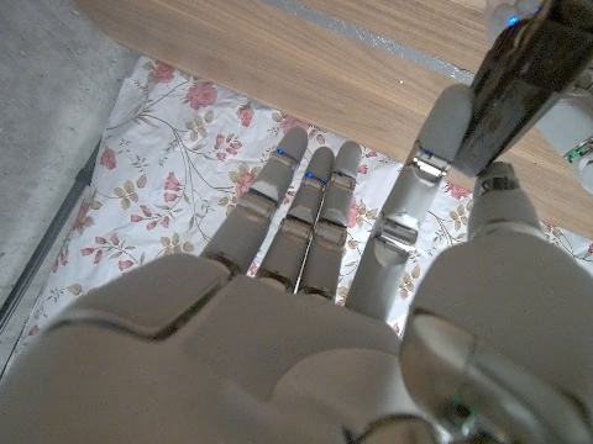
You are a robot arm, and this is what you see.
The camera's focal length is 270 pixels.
Comparing how far the spot at pixel column 152, row 111 and the spot at pixel column 136, row 24 are from the camera, the farther is the spot at pixel column 152, row 111.
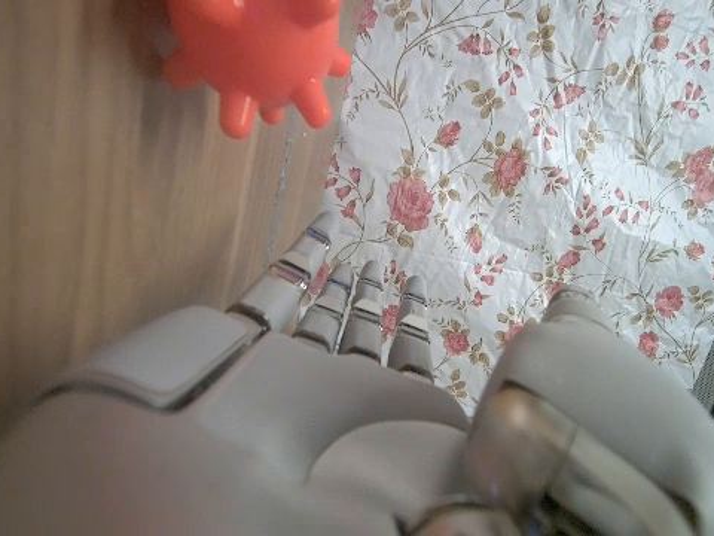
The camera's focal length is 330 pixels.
Comparing how far the spot at pixel column 557, row 258 and the red spiky ball at pixel column 256, row 55 are from the camera, the farther is the spot at pixel column 557, row 258.
